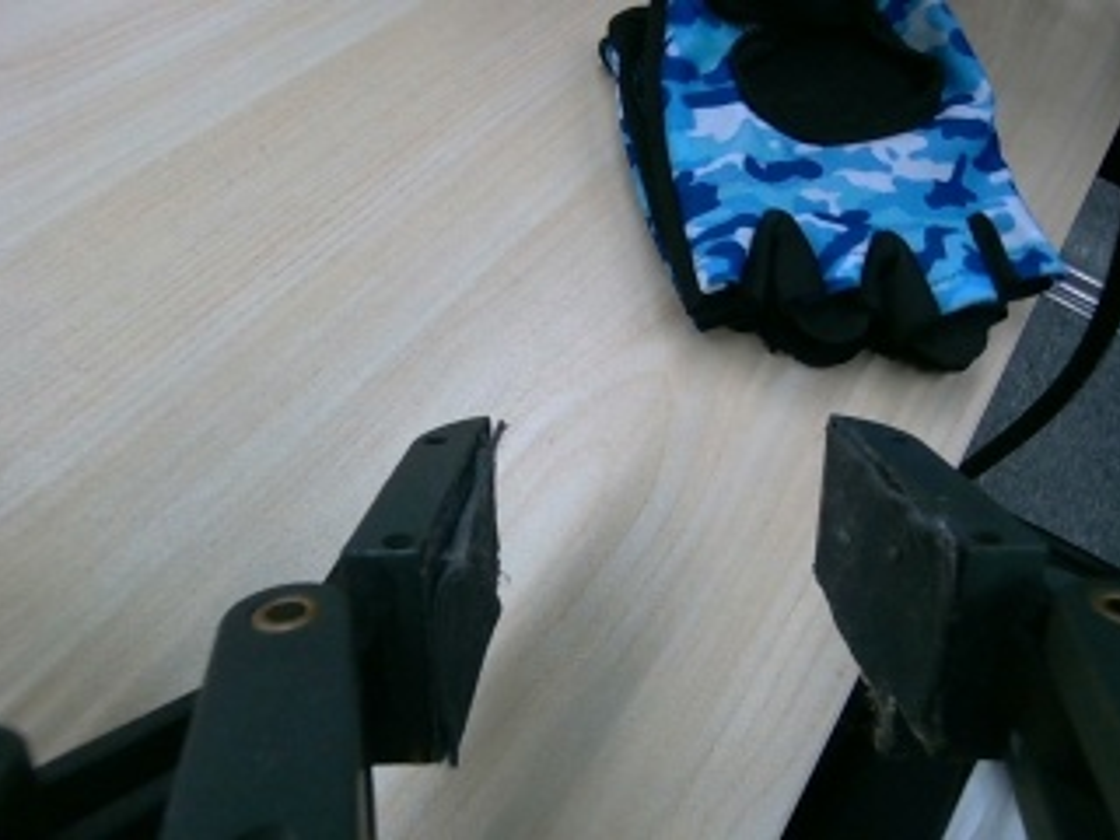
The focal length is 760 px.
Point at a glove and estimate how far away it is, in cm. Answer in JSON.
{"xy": [841, 159], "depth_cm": 17.5}
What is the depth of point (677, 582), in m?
0.142
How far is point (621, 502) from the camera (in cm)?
14.9
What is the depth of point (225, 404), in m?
0.148
